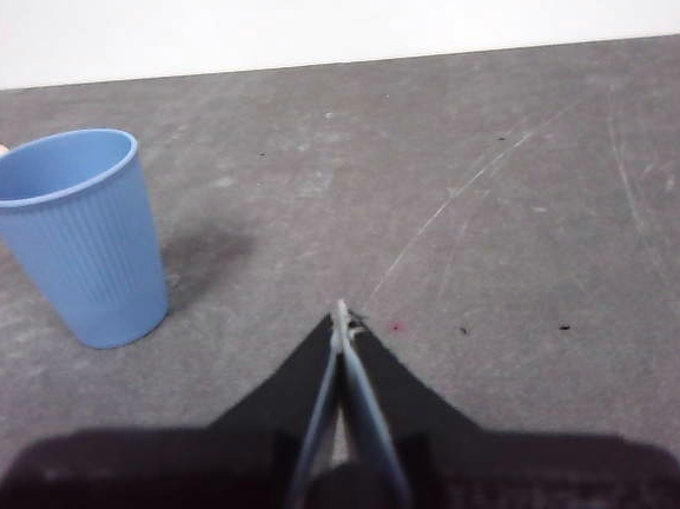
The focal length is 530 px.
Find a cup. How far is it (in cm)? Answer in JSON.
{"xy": [64, 199], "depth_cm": 24.5}
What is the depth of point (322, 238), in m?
0.38
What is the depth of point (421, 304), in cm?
31.4
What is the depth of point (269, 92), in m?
0.66
